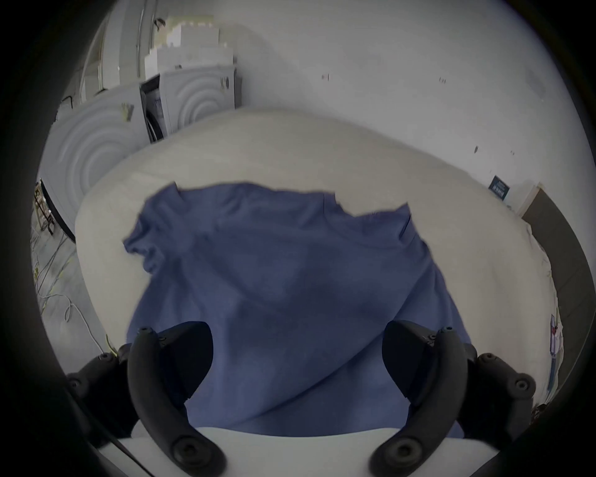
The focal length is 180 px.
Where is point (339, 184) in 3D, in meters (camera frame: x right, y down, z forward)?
(0.078, -0.105, 0.322)

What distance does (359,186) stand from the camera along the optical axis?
32.6 centimetres

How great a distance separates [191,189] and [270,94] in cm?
109.4

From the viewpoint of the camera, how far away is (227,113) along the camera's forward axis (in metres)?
0.74

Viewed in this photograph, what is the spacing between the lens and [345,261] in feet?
0.69

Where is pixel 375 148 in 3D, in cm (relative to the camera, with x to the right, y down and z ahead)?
(26.5, -31.4, 52.0)

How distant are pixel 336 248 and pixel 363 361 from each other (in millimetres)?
138

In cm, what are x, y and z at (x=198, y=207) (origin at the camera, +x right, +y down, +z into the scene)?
(-15.6, -5.0, 24.3)

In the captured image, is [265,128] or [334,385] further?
[265,128]

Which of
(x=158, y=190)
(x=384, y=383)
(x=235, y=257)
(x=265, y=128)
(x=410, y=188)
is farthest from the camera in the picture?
(x=265, y=128)

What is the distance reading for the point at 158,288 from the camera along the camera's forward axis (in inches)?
5.94

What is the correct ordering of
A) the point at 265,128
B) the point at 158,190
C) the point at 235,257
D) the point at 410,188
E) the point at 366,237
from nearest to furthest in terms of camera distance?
1. the point at 235,257
2. the point at 366,237
3. the point at 158,190
4. the point at 410,188
5. the point at 265,128

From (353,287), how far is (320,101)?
110.5 cm

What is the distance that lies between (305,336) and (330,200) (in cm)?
21.2

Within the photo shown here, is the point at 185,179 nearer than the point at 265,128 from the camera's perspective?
Yes

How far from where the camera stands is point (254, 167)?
33.9 centimetres

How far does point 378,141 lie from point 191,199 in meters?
0.71

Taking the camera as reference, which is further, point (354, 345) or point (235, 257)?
point (235, 257)

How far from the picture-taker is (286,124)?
1.981 ft

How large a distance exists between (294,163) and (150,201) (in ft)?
0.98

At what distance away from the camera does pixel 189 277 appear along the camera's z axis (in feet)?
0.56

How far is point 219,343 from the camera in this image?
0.14m

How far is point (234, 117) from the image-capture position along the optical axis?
66.7 cm
